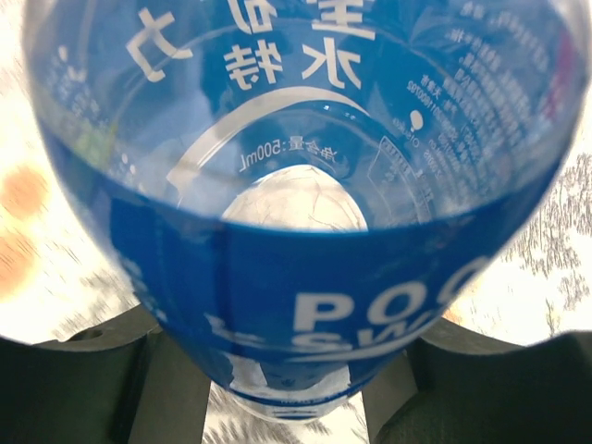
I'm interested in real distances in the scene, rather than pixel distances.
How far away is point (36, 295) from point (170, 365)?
0.533 feet

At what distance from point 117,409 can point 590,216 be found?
9.96 inches

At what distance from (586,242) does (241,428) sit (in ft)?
0.718

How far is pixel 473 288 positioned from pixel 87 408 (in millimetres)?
199

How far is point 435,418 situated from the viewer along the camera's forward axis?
6.5 centimetres

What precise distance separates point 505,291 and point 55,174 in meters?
0.266

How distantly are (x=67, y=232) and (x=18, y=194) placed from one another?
38 millimetres

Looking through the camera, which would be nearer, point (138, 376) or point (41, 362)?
point (41, 362)

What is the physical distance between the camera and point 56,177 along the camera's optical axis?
204 mm

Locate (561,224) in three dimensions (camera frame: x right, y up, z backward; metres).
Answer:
(0.157, 0.001, -0.206)

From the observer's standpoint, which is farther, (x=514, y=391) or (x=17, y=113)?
(x=17, y=113)

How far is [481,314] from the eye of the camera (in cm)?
19.9

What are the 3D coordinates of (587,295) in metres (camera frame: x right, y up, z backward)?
(0.168, -0.039, -0.201)

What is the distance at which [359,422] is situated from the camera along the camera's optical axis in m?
0.191

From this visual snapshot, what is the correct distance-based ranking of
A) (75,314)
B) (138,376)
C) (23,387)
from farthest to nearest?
(75,314) > (138,376) > (23,387)

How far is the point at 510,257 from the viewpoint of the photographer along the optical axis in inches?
8.01

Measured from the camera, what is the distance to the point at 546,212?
0.680ft

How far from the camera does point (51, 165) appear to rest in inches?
8.18

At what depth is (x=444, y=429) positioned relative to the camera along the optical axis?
0.206ft

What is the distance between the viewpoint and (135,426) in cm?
6.7

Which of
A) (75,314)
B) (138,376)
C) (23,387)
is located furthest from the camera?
(75,314)

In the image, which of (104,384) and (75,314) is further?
(75,314)

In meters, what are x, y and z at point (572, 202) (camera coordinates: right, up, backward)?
(0.165, 0.014, -0.208)
